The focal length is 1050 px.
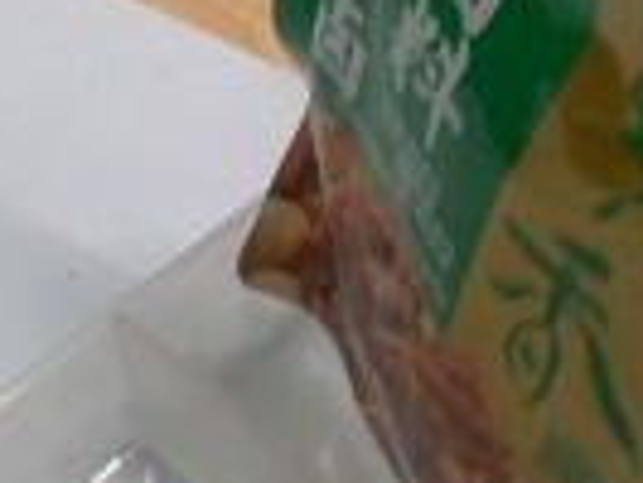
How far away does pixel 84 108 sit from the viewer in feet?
1.38

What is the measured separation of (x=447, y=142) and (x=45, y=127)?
10.05 inches

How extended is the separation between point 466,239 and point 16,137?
261mm

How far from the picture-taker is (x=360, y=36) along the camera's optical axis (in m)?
0.23

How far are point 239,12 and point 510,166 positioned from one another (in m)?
0.33

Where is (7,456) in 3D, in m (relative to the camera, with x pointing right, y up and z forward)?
(-0.085, -0.058, 0.276)

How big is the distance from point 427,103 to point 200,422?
0.12 meters

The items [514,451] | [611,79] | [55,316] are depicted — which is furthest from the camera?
[55,316]

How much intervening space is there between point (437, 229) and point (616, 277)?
0.05 m

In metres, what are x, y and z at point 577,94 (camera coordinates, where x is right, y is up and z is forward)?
(0.038, 0.022, 0.162)

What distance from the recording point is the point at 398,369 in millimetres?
247

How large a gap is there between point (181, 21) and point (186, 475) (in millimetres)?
220

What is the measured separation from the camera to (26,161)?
0.40 m

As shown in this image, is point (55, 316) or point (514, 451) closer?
point (514, 451)

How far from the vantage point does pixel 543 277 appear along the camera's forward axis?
0.18 m

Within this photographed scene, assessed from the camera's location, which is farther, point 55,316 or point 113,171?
point 113,171

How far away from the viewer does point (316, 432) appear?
0.33m

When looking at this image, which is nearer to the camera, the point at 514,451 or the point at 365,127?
the point at 514,451

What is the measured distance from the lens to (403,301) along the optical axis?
0.770ft

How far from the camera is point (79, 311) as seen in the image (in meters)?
0.35

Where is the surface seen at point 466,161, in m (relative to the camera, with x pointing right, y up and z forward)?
(0.026, 0.014, 0.192)

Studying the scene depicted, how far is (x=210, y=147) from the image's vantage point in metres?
0.41

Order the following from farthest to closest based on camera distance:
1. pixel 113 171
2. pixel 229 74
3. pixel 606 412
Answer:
pixel 229 74, pixel 113 171, pixel 606 412
